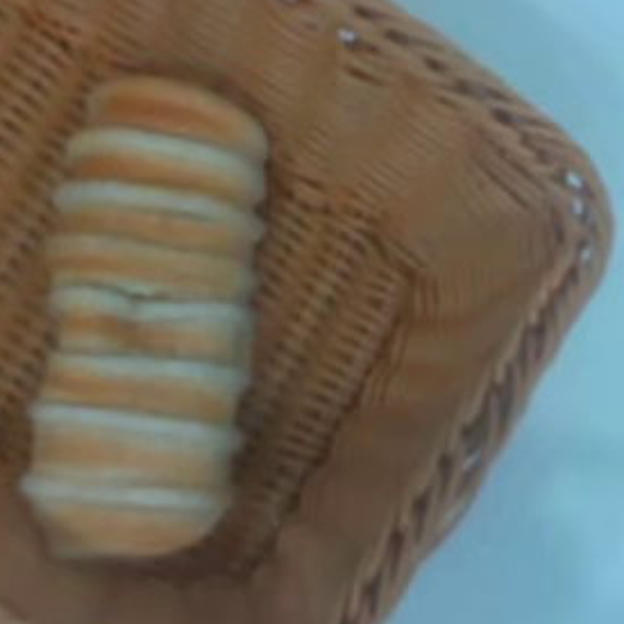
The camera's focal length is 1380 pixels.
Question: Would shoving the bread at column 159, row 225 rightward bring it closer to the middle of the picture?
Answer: yes

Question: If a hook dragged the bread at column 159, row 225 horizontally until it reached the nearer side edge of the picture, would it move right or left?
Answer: left

